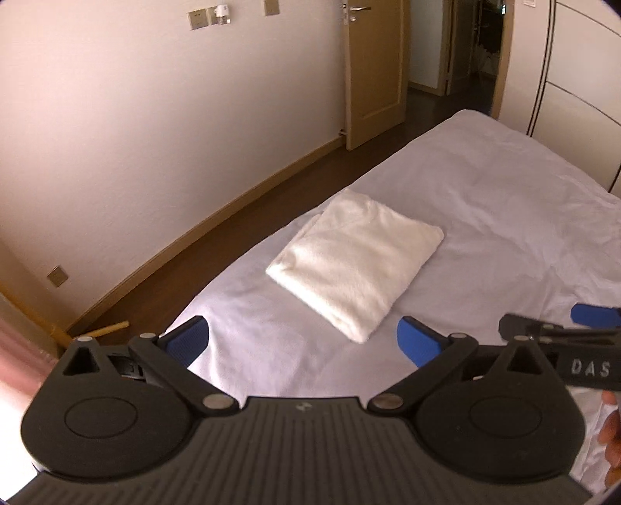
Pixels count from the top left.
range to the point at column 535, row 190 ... 0.7 metres
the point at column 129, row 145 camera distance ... 0.9 metres
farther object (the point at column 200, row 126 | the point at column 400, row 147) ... the point at column 400, row 147
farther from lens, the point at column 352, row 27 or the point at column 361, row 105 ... the point at column 361, row 105
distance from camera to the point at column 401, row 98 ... 2.0 metres
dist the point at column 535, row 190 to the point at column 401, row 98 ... 1.6 metres
